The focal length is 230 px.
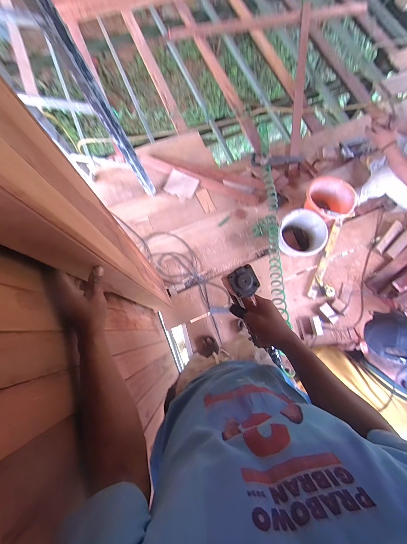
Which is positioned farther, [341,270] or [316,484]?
[341,270]

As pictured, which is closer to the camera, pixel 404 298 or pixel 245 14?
pixel 404 298

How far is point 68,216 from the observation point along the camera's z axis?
323mm

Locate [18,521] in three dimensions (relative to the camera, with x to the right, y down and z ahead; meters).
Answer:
(-0.174, 0.233, 0.211)

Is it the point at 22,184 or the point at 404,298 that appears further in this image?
the point at 404,298

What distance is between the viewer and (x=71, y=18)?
1823 mm

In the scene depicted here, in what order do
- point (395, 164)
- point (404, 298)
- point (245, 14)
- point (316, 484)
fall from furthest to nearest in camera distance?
1. point (245, 14)
2. point (404, 298)
3. point (395, 164)
4. point (316, 484)

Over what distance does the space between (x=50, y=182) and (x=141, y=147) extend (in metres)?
1.60

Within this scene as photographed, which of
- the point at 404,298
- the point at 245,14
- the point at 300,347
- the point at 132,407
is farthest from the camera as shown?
the point at 245,14

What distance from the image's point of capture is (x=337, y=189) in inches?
54.06

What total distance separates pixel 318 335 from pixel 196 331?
71.9cm

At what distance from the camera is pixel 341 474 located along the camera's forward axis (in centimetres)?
19.7

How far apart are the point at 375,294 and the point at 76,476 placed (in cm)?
162.6

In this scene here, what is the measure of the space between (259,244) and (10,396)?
1.40m

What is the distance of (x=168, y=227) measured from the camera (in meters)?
1.54

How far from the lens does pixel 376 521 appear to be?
0.538 feet

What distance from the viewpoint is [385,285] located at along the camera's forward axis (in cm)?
135.7

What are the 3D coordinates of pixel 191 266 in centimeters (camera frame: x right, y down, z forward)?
(-7.7, -3.3, 147.9)

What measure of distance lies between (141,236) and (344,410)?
1416mm

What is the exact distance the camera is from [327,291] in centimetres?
137.4

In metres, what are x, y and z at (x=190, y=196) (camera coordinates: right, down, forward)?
(-0.093, -0.524, 1.563)

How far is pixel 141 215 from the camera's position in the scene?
1562mm

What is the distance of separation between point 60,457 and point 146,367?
0.51m
